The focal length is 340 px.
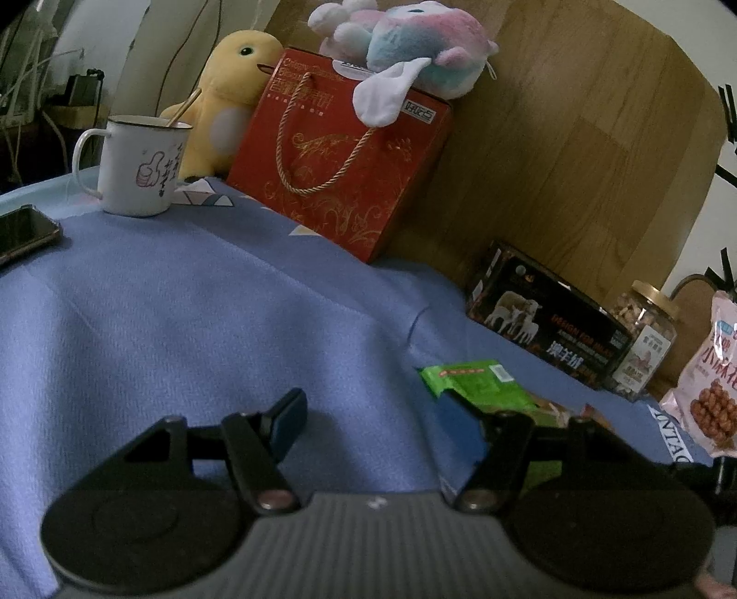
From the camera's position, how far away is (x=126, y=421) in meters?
0.10

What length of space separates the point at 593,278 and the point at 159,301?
0.51 m

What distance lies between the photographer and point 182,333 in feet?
0.53

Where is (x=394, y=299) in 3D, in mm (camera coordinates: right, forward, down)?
(14, 298, -12)

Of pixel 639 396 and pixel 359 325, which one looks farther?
pixel 639 396

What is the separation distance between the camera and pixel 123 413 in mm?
107

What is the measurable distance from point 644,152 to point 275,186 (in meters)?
0.50

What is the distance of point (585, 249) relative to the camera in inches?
16.35

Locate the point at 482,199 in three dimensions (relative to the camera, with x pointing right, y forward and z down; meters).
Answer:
(0.140, 0.428, -0.154)

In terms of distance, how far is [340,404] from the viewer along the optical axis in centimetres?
17.1

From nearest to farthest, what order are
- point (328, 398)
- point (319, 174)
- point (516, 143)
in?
point (328, 398), point (319, 174), point (516, 143)

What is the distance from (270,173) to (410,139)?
16.1cm

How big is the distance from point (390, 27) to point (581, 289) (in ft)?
1.39

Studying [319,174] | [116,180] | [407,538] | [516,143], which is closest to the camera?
[407,538]

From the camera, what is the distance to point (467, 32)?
256mm

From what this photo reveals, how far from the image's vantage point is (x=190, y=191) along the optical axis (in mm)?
315

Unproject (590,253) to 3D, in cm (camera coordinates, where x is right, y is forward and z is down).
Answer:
(30.2, 41.6, -8.6)

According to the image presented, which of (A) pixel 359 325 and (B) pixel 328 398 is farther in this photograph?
(A) pixel 359 325

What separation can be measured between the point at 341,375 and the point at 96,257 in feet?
0.61

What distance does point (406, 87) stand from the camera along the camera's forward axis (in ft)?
0.87

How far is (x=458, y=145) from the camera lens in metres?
0.41

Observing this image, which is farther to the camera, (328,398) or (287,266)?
(287,266)

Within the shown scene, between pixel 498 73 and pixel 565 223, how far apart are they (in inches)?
8.96
